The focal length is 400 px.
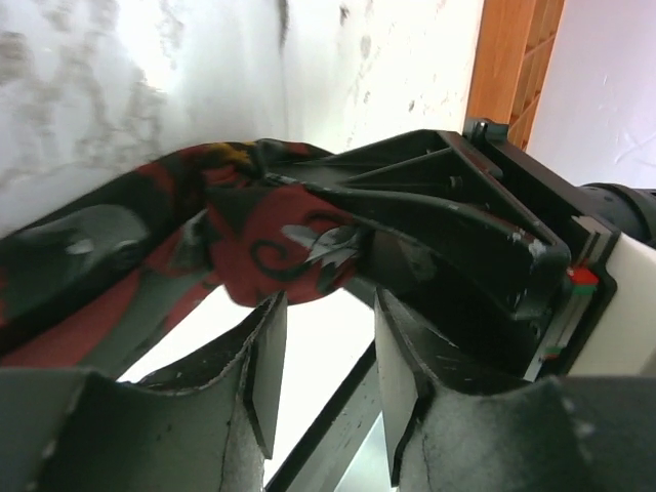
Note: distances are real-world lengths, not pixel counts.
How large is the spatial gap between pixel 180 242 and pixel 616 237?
0.139m

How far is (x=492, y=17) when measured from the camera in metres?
0.413

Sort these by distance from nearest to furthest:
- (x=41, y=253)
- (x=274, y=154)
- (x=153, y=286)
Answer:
(x=41, y=253), (x=153, y=286), (x=274, y=154)

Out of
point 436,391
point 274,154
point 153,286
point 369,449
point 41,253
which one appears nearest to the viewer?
point 436,391

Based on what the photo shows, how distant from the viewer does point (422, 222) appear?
134 mm

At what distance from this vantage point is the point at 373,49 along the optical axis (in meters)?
0.249

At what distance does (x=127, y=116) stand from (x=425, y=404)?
123 mm

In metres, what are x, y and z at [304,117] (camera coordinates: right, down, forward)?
(-0.015, -0.068, 0.208)

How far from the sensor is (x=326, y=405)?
1.183ft

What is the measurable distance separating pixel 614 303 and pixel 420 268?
75 millimetres

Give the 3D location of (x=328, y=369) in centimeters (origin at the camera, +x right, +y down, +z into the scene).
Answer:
(-0.5, 10.3, 34.0)

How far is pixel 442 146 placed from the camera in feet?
0.565

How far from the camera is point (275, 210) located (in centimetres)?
14.4

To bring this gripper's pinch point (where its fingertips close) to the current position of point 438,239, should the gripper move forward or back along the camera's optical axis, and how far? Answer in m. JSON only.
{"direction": "back", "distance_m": 0.018}

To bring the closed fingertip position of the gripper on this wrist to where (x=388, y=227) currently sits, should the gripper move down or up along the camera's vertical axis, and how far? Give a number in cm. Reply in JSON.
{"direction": "up", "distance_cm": 2.6}

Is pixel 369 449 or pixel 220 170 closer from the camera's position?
pixel 220 170

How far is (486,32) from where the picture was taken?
42.3 centimetres

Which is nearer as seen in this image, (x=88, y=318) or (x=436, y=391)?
(x=436, y=391)

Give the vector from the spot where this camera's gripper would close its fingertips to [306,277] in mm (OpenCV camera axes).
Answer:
(-9, -7, 5)

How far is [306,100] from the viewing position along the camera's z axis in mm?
206

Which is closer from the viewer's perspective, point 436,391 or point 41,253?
point 436,391

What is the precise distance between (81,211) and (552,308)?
0.138 metres

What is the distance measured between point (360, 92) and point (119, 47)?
0.515 feet

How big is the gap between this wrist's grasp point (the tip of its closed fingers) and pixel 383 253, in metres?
0.039

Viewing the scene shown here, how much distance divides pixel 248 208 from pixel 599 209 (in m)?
0.118

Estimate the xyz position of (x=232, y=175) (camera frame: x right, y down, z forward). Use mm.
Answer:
(-40, -28, 157)

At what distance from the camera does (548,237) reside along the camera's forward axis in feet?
0.333
